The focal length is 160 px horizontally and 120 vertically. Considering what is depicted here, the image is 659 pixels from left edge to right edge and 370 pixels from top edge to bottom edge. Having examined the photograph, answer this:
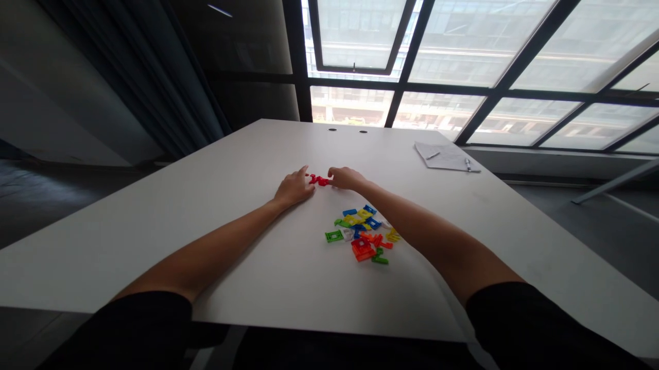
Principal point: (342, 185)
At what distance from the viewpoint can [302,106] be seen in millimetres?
1486

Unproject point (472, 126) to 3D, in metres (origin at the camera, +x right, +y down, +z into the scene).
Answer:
(1.305, -0.785, 1.617)

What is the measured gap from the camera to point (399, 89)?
51.58 inches

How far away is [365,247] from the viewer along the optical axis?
335mm

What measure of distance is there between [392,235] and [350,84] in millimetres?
1547

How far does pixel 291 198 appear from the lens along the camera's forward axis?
402mm

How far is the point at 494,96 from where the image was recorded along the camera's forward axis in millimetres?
1371

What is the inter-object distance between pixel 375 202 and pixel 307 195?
0.192 meters

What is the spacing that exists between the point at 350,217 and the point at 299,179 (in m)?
0.195

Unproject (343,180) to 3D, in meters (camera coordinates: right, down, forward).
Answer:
(0.003, -0.014, 0.434)

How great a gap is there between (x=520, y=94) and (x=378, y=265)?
2.200m

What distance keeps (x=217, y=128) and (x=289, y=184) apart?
1719 mm

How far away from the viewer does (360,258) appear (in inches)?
12.55

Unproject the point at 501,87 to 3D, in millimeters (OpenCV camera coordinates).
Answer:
(1320, -1076, 1330)

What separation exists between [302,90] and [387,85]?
0.725 metres

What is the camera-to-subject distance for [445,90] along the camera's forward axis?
1362mm

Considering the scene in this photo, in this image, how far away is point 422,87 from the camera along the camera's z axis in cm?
131.9

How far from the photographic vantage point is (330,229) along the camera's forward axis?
379mm
